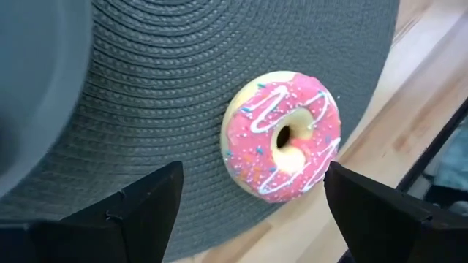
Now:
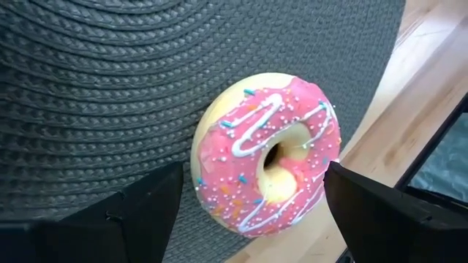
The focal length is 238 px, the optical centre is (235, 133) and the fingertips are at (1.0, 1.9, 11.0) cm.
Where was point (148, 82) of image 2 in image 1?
[188, 83]
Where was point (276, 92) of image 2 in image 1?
[282, 84]
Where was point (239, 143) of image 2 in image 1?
[256, 123]
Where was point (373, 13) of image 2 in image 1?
[368, 16]
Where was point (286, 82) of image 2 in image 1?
[290, 77]
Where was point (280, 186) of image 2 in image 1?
[291, 159]
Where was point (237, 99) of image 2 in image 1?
[253, 91]
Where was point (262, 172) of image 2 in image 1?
[275, 147]
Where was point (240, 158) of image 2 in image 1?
[257, 134]
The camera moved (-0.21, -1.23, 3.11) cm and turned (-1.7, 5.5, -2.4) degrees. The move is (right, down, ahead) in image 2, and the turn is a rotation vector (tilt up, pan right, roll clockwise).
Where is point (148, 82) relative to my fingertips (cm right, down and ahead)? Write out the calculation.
Match in image 1: (188, 83)
Lens distortion: small
Without the rotation = (188, 83) rotated by (1.7, -5.5, 2.4) degrees = (166, 72)
Shift in x = 166 - 148 = 18 px
Pixels from centre = 166 - 235 = -69 px
Depth = (focal length * move right - pixels from centre * move ahead) / shift = (238 * (-0.21) - (-69) * 3.11) / 18 = (-49.98 - (-214.59)) / 18 = 164.61 / 18 = 9.1 cm
Right of the camera = (x - centre x) * depth / focal length = (148 - 235) * 9.1 / 238 = -3.3 cm
Down from the camera = (y - centre y) * depth / focal length = (82 - 133) * 9.1 / 238 = -1.9 cm
From the fingertips = (right, down, depth) - fingertips = (-3.3, -1.9, 9.1) - (1.0, 1.9, 11.0) = (-4.3, -3.8, -1.9) cm
Would closing now pinch that exact spot? no
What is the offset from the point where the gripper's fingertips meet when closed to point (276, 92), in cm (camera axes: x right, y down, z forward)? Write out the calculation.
Match in image 1: (282, 84)
Lens distortion: small
Without the rotation = (282, 84) rotated by (1.7, -5.5, 2.4) degrees = (261, 79)
Shift in x = 261 - 276 = -15 px
Pixels from centre = 261 - 235 = 26 px
Depth = (focal length * move right - pixels from centre * move ahead) / shift = (238 * (-0.21) - 26 * 3.11) / (-15) = (-49.98 - 80.86) / (-15) = -130.84 / (-15) = 8.7 cm
Right of the camera = (x - centre x) * depth / focal length = (276 - 235) * 8.7 / 238 = 1.5 cm
Down from the camera = (y - centre y) * depth / focal length = (92 - 133) * 8.7 / 238 = -1.5 cm
From the fingertips = (right, down, depth) - fingertips = (1.5, -1.5, 8.7) - (1.0, 1.9, 11.0) = (0.5, -3.4, -2.3) cm
Would closing now pinch that exact spot? no
